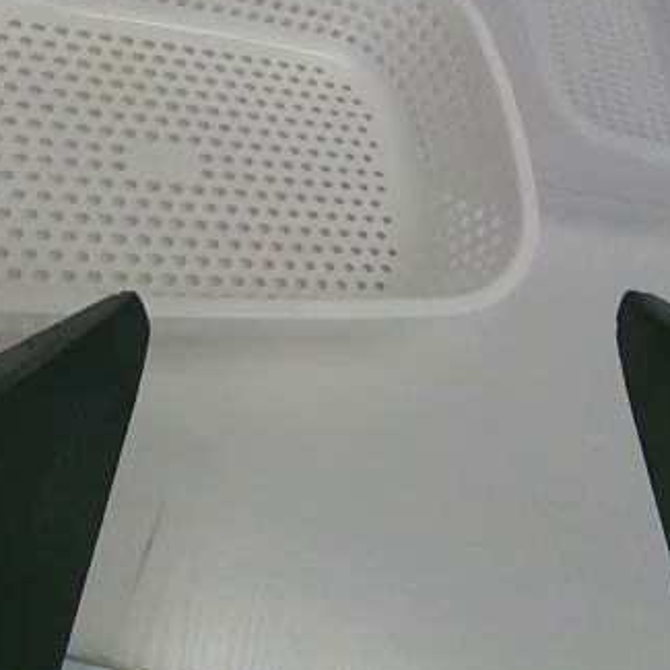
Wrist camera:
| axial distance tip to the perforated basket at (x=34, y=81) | 0.26 m |
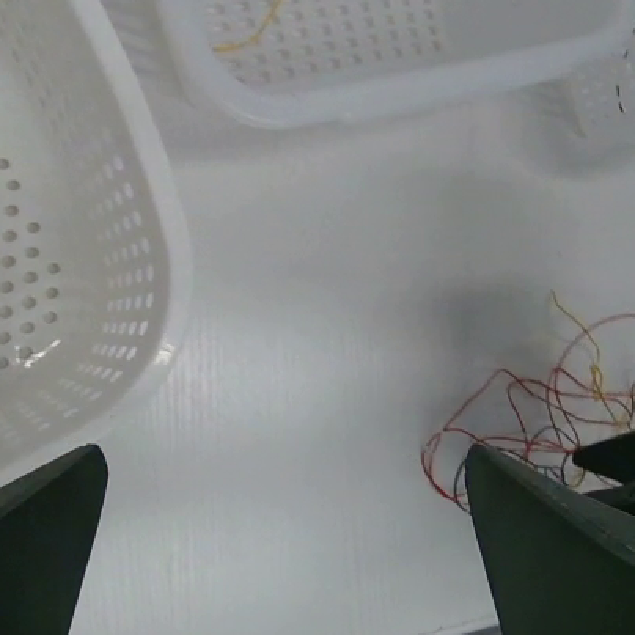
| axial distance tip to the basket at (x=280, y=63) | 0.28 m |
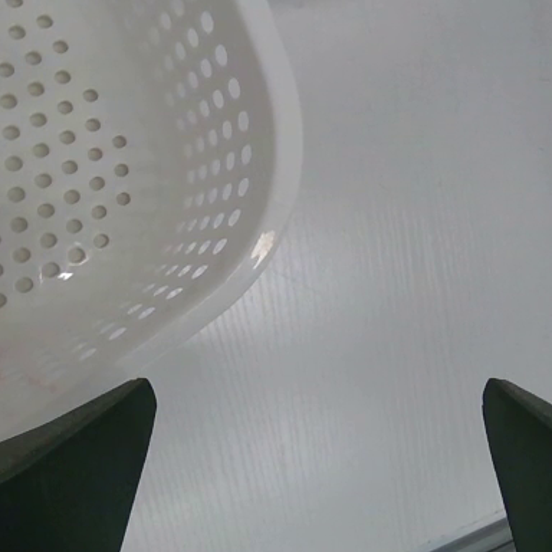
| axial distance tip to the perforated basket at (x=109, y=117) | 0.14 m |
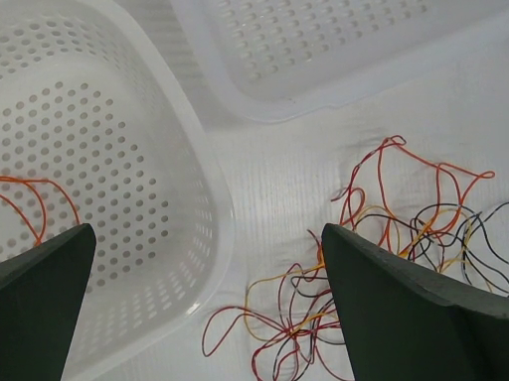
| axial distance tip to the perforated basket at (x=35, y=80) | 0.19 m |
